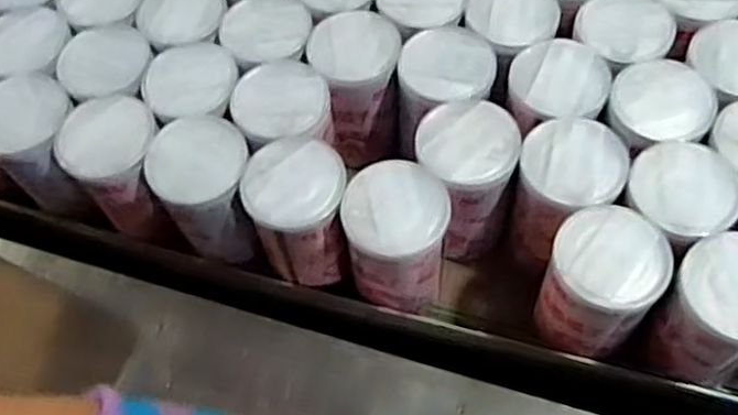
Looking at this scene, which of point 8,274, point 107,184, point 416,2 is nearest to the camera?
point 107,184

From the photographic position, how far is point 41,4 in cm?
54.1

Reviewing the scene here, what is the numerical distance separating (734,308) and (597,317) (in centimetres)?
7.1

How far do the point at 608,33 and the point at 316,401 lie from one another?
1.066ft

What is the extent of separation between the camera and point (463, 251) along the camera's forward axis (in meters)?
0.534

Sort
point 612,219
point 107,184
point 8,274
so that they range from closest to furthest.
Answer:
point 612,219 → point 107,184 → point 8,274

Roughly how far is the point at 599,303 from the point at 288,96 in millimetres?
232

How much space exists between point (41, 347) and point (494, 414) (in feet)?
1.655

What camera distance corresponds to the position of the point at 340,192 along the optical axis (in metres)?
0.465

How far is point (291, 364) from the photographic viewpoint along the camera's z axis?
1.842 ft

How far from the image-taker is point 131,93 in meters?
0.507

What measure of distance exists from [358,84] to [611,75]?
0.166 m

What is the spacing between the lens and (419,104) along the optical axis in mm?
512

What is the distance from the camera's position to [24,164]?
1.652 ft

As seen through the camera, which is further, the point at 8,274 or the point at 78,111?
the point at 8,274

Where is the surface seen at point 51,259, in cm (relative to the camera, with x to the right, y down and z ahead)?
(-24.6, 4.0, 59.2)

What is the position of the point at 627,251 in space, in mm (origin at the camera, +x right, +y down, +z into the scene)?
(145, 25, 432)

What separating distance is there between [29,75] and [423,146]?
27.4 cm

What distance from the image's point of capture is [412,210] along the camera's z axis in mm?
449

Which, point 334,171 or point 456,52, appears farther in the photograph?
point 456,52

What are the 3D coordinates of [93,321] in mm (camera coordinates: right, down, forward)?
(-305, 126, 850)

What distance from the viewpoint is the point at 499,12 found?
52.6 cm

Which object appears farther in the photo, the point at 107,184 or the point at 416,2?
the point at 416,2
